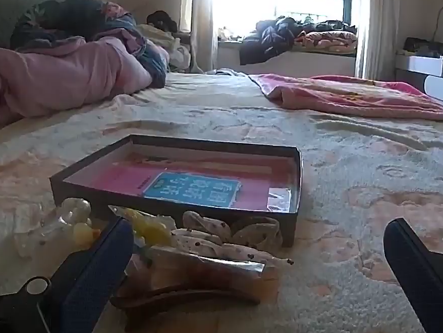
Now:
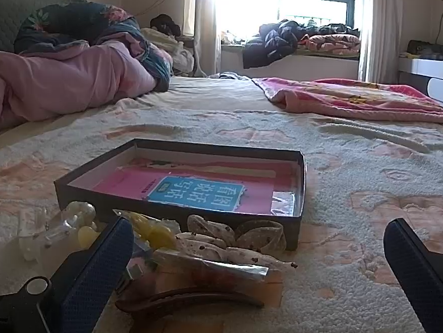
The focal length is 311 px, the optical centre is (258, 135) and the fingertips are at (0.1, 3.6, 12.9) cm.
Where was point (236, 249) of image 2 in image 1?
[231, 246]
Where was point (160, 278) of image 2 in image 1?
[155, 275]
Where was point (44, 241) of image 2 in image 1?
[39, 237]
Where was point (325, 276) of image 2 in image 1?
[321, 273]
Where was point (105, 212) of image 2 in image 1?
[100, 209]
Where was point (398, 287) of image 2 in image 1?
[395, 284]
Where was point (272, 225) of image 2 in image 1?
[268, 221]
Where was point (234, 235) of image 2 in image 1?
[230, 231]
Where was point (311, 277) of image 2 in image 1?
[307, 274]
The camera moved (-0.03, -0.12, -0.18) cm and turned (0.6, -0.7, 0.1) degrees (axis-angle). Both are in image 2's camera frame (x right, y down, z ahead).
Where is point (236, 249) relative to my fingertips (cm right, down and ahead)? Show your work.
In image 1: (231, 246)
Lens distortion: small
Without the rotation = (231, 246) rotated by (-0.6, 0.7, -0.1) degrees = (235, 250)
Parallax in x = 235 - 236 = -1 px, too small to triangulate
Depth: about 23.4 cm
Right of the camera: about -1.7 cm
Down from the camera: about 9.1 cm
From the fingertips = (right, down, depth) - fingertips = (-1.7, 9.1, 23.4) - (0.1, 3.6, 12.9) = (-1.8, 5.5, 10.5) cm
Would closing now pinch that exact spot? no
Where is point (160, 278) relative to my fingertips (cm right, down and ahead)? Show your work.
In image 1: (155, 275)
Lens distortion: too large to triangulate
Depth: about 21.4 cm
Right of the camera: about -7.6 cm
Down from the camera: about 11.1 cm
From the fingertips = (right, down, depth) - fingertips = (-7.6, 11.1, 21.4) - (0.1, 3.6, 12.9) = (-7.7, 7.5, 8.5) cm
Would closing now pinch that exact spot? no
